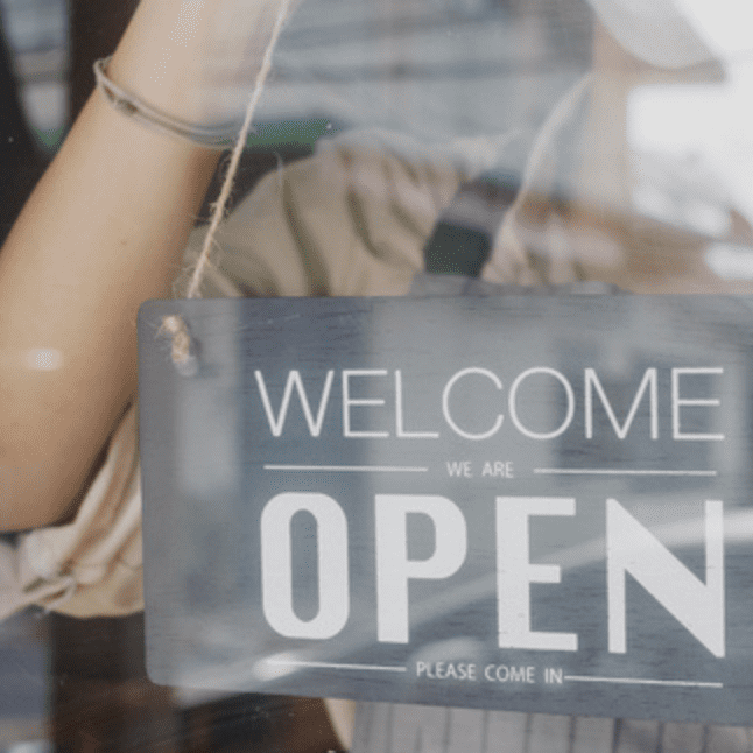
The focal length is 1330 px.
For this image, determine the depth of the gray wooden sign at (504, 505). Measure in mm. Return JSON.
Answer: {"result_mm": 534}
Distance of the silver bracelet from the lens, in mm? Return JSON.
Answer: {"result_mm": 576}
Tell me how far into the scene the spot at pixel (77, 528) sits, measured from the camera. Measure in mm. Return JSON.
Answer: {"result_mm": 597}
